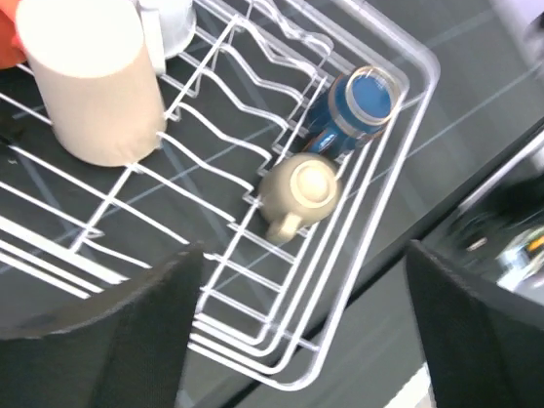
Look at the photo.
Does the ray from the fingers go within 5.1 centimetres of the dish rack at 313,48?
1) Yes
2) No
2
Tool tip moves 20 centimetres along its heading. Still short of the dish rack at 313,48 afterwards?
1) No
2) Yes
2
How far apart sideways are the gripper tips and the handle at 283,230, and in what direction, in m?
0.020 metres left.
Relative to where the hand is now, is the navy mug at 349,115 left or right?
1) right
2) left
1
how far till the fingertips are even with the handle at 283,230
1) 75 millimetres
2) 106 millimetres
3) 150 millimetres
2
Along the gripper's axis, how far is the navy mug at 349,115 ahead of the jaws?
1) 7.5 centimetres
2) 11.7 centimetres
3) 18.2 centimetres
3
